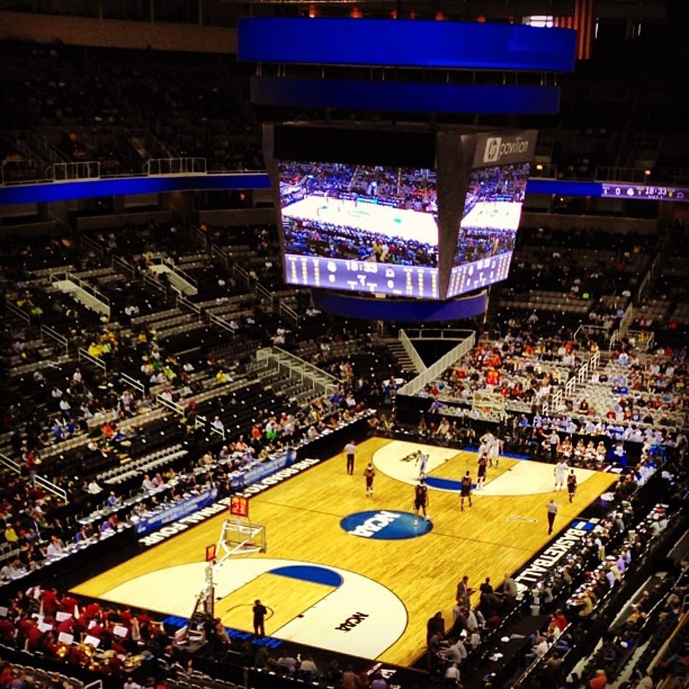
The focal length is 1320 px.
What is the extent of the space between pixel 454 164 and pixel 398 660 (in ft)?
35.6

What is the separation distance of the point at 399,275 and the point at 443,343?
1811 centimetres

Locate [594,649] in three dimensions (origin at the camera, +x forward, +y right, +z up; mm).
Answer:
(25109, 4750, -5785)

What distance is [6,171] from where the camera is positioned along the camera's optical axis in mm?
41125

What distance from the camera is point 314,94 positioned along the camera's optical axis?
31.4 m

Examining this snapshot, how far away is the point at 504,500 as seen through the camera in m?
35.5

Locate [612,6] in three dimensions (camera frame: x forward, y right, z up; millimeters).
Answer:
(53125, 10770, 13567)

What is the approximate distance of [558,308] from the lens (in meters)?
49.9

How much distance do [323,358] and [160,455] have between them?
10955 mm

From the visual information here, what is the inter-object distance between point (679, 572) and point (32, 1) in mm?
33768

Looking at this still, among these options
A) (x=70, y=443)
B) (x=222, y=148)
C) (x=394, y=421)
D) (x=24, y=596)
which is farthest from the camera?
(x=222, y=148)

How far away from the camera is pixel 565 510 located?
114 feet

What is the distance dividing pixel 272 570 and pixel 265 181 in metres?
22.5

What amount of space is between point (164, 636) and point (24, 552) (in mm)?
5243

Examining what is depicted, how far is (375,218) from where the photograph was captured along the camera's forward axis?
3031cm

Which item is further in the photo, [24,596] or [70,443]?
[70,443]

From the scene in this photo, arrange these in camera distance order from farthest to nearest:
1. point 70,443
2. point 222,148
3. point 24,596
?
point 222,148
point 70,443
point 24,596

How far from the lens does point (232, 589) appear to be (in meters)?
29.0

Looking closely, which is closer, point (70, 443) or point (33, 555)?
point (33, 555)

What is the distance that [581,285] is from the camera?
50.8 m

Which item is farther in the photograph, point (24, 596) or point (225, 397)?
point (225, 397)

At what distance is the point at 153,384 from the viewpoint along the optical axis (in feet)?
128

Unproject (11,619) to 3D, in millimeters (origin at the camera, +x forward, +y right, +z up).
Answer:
(25453, -6403, -5284)
